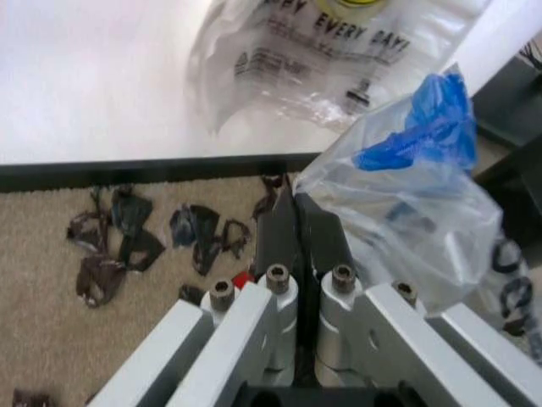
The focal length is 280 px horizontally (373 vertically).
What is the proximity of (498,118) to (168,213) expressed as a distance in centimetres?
114.0

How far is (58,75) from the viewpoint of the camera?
313mm

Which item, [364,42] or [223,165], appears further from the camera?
[223,165]

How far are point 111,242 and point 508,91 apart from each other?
1419 millimetres

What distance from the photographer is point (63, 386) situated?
377mm

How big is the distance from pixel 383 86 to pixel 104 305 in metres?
0.50

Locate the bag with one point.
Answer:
[415,213]

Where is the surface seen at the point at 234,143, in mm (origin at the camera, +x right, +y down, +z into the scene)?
(-67, -87, 513)

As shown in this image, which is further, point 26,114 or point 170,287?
point 170,287

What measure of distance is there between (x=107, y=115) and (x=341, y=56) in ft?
1.06

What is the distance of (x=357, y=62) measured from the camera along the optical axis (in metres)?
0.38

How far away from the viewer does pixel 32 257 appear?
1.360 feet

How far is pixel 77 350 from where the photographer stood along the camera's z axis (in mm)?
396

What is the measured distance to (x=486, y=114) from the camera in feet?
3.15

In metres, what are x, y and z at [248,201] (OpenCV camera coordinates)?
(-0.045, -0.007, 0.585)

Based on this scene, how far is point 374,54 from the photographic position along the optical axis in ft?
1.21

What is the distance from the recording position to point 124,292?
443mm
